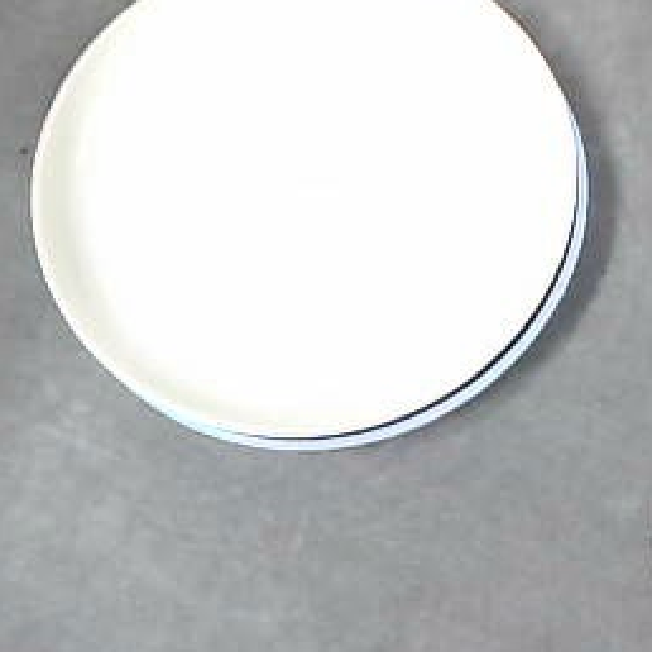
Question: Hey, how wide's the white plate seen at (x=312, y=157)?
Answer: ~20.4 centimeters

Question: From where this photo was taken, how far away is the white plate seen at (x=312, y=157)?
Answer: ~45.8 centimeters

